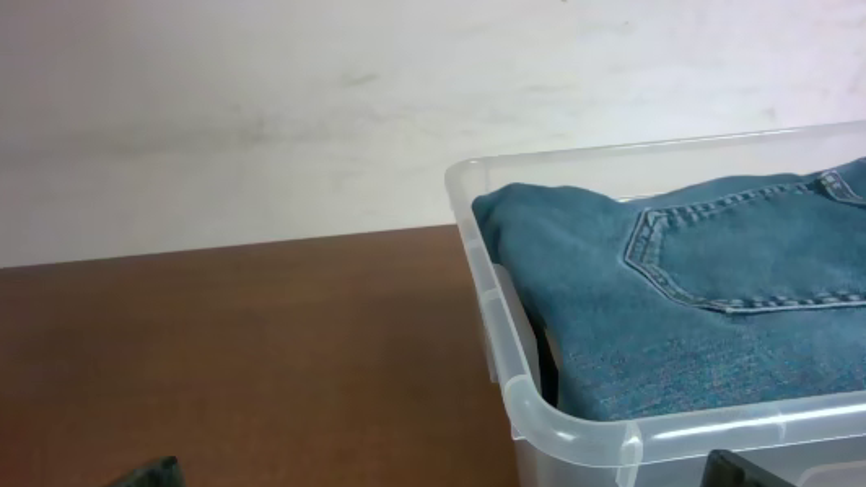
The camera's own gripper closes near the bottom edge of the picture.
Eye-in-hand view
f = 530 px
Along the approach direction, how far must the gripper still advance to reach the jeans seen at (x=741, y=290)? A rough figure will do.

I'd say 0.15 meters.

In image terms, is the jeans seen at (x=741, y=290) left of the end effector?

no

